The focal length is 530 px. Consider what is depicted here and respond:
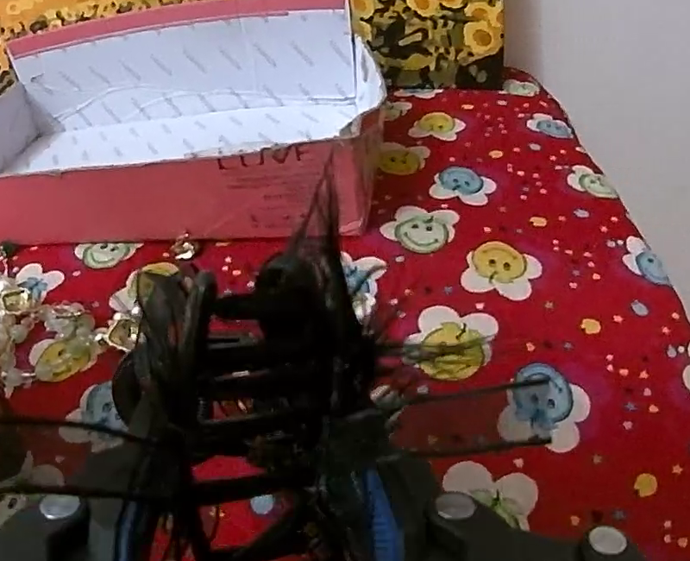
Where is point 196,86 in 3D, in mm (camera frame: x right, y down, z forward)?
(-111, -150, 377)

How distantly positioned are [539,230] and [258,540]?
0.713 feet

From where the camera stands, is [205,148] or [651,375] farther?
[205,148]

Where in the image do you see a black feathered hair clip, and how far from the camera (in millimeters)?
(279,366), 101 millimeters

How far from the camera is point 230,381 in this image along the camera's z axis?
96mm

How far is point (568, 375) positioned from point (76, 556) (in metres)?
0.183

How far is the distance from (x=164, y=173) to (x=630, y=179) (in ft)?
1.581

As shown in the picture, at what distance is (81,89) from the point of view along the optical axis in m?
0.371

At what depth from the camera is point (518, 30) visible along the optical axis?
0.427m

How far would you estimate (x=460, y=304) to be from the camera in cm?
22.6

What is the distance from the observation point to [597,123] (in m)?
0.472

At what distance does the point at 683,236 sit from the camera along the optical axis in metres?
0.544

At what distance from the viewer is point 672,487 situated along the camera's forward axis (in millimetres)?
152

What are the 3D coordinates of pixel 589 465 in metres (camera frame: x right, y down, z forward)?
(0.088, 0.063, 0.164)

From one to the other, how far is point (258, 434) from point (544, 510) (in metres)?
0.109

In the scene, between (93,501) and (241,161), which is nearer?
(93,501)

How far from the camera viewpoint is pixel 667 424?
17.2cm

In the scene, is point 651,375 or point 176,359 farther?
point 651,375
